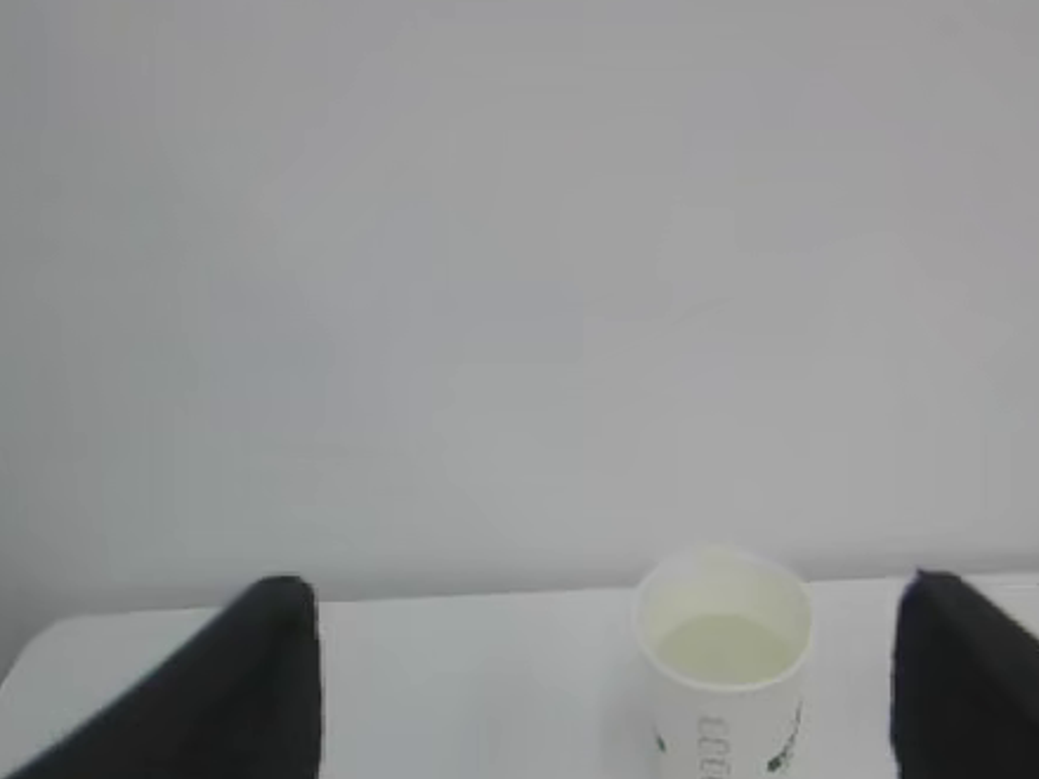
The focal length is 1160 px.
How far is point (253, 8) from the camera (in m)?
0.52
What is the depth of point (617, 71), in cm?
53.2
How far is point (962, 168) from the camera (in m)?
0.56
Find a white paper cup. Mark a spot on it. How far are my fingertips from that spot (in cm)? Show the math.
Where the fingertips would meet: at (605, 661), depth ≈ 12.0 cm
White paper cup: at (728, 735), depth ≈ 47.8 cm
Forward = object depth - fingertip depth = 47.8 - 12.0 = 35.8 cm
Right of the fingertips ≈ 5.7 cm
Down from the fingertips ≈ 12.4 cm
Straight-line distance = √(forward² + right² + down²) = √(35.8² + 5.7² + 12.4²) = 38.3 cm
